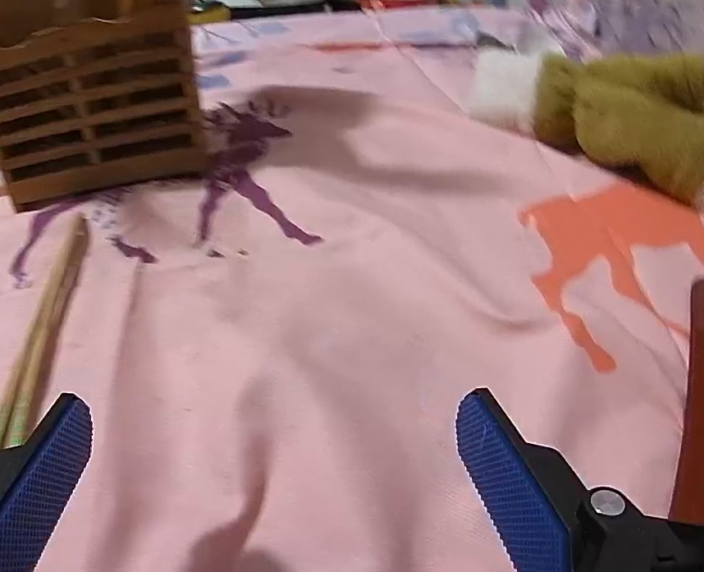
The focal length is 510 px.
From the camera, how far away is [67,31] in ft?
0.75

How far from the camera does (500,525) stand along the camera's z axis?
92 millimetres

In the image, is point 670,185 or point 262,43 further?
point 262,43

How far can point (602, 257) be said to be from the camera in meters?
0.23

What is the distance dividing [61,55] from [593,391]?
1.046ft

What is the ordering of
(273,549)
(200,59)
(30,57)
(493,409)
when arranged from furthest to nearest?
(200,59)
(30,57)
(273,549)
(493,409)

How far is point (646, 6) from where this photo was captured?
1.438 feet

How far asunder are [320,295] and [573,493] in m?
0.15

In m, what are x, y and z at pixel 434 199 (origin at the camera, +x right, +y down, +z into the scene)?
(0.047, -0.047, 0.277)

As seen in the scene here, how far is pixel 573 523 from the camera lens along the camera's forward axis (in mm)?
72

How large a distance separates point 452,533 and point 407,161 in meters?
0.23

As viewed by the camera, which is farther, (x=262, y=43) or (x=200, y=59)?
(x=262, y=43)

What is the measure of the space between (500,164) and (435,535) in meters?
0.23

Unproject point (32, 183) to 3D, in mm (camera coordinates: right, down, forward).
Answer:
(-207, -66, 277)

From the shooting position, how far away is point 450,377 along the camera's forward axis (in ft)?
0.59

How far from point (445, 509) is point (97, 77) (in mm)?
285

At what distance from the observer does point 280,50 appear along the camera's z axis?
20.70 inches

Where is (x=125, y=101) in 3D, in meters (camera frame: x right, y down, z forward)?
(-0.135, -0.112, 0.269)

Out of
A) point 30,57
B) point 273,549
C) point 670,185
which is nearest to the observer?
point 273,549

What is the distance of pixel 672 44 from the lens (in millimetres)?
421

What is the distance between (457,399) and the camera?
0.568 ft

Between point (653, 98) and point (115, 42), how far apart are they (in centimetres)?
32.8

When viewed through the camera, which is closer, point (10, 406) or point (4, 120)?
point (10, 406)
